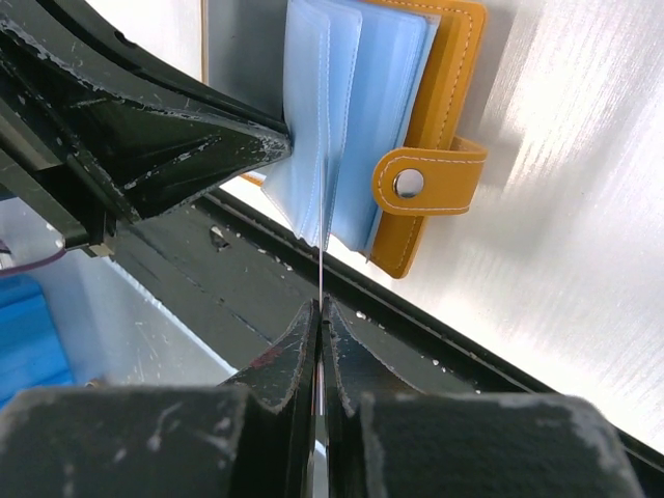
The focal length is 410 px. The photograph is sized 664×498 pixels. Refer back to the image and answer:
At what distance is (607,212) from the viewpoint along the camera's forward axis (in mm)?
135

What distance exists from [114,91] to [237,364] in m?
0.224

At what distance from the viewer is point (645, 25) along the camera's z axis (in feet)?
0.378

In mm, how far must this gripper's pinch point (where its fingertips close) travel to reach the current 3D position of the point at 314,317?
28

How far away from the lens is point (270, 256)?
10.02 inches

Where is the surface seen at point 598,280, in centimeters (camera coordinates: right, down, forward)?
(9.5, 1.0, 14.4)

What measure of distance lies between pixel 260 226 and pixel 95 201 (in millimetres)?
102

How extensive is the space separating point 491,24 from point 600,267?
9.3 cm

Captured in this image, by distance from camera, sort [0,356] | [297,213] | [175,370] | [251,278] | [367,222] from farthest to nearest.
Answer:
[0,356] → [175,370] → [251,278] → [297,213] → [367,222]

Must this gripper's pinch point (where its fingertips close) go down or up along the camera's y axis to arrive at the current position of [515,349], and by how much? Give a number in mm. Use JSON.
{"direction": "down", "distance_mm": 21}

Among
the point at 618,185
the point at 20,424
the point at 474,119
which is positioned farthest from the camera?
the point at 474,119

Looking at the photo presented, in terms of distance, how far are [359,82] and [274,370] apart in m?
0.114

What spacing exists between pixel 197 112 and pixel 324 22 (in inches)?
2.43

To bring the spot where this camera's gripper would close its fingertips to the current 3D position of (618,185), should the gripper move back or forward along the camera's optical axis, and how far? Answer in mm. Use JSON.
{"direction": "back", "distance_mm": 18}

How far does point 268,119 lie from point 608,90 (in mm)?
135

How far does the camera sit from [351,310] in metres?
0.225

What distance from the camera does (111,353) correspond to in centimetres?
50.1

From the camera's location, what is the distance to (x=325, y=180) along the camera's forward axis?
0.539ft

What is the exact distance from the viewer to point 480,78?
0.146 metres

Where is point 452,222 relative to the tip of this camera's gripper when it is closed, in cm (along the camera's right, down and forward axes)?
(5.5, -3.3, 2.3)

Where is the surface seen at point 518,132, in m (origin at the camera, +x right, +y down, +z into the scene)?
(0.067, -0.043, 0.145)

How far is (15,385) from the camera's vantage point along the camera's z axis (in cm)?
59.6

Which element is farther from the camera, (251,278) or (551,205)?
(251,278)

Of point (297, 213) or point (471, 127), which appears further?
point (297, 213)

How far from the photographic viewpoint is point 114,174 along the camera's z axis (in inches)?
6.58

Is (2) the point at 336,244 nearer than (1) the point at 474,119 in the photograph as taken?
No

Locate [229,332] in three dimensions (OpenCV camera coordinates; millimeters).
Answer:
(-77, 60, 305)
